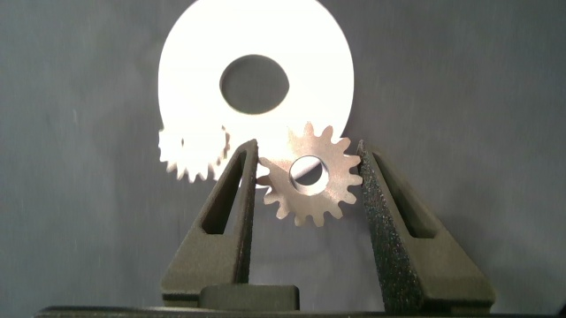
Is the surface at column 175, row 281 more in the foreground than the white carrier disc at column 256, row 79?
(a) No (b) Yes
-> b
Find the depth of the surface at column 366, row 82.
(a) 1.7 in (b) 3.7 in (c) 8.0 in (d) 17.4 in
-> c
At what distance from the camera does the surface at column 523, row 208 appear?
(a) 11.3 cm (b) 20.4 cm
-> b
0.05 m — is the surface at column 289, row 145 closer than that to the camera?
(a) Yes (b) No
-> b
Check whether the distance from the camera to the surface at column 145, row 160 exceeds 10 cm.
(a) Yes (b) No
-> a
